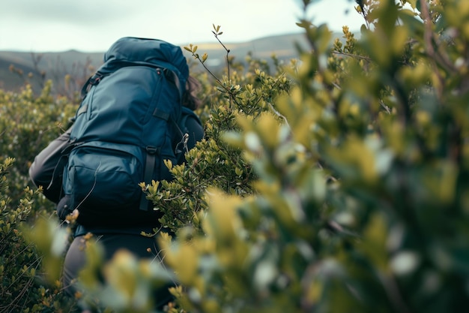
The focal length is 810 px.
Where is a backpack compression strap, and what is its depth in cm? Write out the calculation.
Pixel: (148, 173)
Endpoints: (142, 210), (153, 147)
Size in the image = sqrt((153 - 142)^2 + (210 - 147)^2) = 64 px
Real size: about 21.1 cm
Depth = focal length * real size / size in the image = 810 * 21.1 / 64 = 267.0 cm
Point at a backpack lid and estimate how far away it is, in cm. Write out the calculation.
Pixel: (146, 55)
Endpoints: (107, 51), (186, 61)
Size in the image = sqrt((186 - 107)^2 + (61 - 51)^2) = 80 px
Real size: about 29.1 cm
Depth = focal length * real size / size in the image = 810 * 29.1 / 80 = 294.6 cm
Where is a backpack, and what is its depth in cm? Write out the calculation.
Pixel: (125, 131)
Endpoints: (97, 224), (155, 40)
Size in the image = sqrt((155 - 97)^2 + (224 - 40)^2) = 193 px
Real size: about 64.9 cm
Depth = focal length * real size / size in the image = 810 * 64.9 / 193 = 272.4 cm
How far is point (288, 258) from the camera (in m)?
1.49
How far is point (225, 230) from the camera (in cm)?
144.8
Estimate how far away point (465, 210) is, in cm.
140.4
